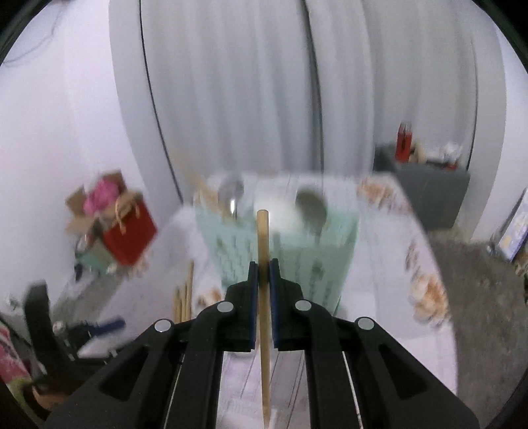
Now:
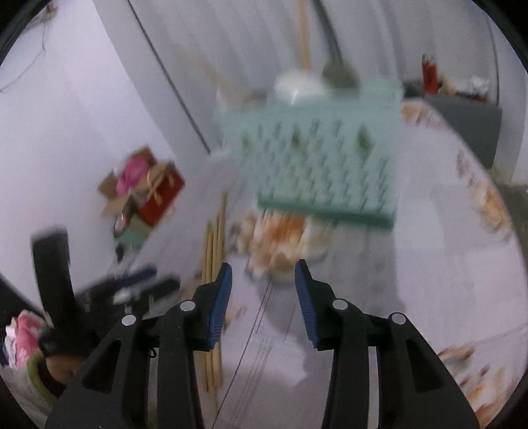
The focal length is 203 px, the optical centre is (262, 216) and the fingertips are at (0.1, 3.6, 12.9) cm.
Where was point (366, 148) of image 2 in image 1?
[318, 273]
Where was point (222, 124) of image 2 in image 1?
[202, 224]
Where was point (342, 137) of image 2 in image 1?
[300, 263]
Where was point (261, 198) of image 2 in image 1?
[226, 281]
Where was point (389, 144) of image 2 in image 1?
[337, 273]
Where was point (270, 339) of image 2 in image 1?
[229, 395]
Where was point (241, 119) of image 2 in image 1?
[218, 226]
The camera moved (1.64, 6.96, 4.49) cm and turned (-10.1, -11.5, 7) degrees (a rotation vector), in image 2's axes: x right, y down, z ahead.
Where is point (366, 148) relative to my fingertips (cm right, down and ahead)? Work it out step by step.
Match in image 1: (318, 273)
Lens distortion: too large to triangulate
Depth ~ 14.2 cm
Right of the camera ~ 8.4 cm
Down from the camera ~ -5.4 cm
From the fingertips = (right, down, depth) - fingertips = (8.4, -5.4, 14.2) - (0.1, 3.6, 12.9) = (8.3, -9.0, 1.3) cm
Would the fingertips close on that exact spot? no
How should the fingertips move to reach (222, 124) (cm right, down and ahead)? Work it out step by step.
Match in image 1: (202, 224)
Lens distortion: too large to triangulate
Depth ~ 19.8 cm
Right of the camera ~ -4.2 cm
Down from the camera ~ -9.8 cm
From the fingertips = (right, down, depth) - fingertips = (-4.2, -9.8, 19.8) - (0.1, 3.6, 12.9) = (-4.3, -13.4, 6.9) cm
Would the fingertips close on that exact spot? no
